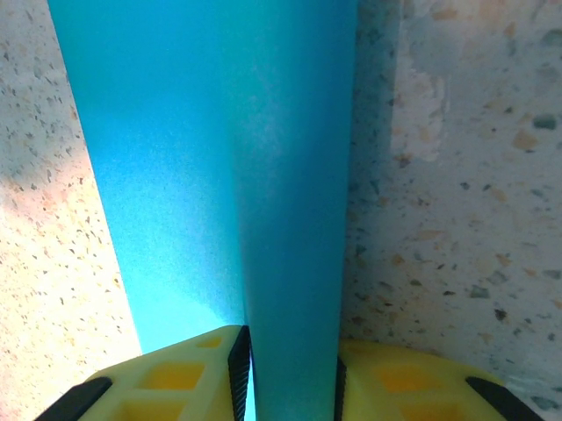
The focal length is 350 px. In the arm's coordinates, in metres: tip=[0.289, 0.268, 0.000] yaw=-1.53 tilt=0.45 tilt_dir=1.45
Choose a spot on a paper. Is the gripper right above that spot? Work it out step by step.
Paper: at (220, 158)
Where the gripper would land: (287, 341)
Offset right in the image ≈ -0.014 m
Offset up in the image ≈ 0.050 m
Image right, in the arm's axes = (cos(yaw), sin(yaw)) = (cos(-1.53), sin(-1.53)) = (0.041, -0.999)
Image up, in the arm's axes = (-sin(yaw), cos(yaw)) = (0.999, 0.041)
Move = offset right × image right + offset up × image up = -0.014 × (0.041, -0.999) + 0.050 × (0.999, 0.041) = (0.049, 0.016) m
New position = tip + move = (0.289, 0.268) + (0.049, 0.016) = (0.338, 0.284) m
Distance to move = √(0.049² + 0.016²) = 0.052 m
Lined up (within 0.02 m)? 0.052 ≥ 0.02, so no
